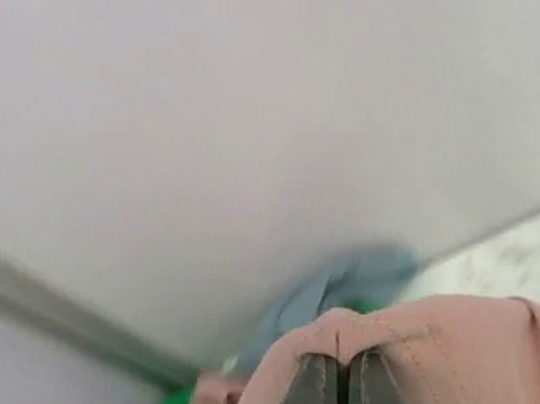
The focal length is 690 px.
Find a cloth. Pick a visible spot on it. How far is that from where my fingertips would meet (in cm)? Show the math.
Where the fingertips would meet: at (345, 361), depth ≈ 14.9 cm
Cloth: at (368, 276), depth ≈ 62.5 cm
Forward = object depth − fingertip depth = 62.5 − 14.9 = 47.6 cm
Right of the fingertips ≈ 1.6 cm
Down from the fingertips ≈ -1.7 cm
Straight-line distance = √(forward² + right² + down²) = √(47.6² + 1.6² + (-1.7)²) = 47.7 cm
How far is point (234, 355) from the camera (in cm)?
71.3
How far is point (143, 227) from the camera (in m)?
0.516
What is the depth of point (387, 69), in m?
0.460
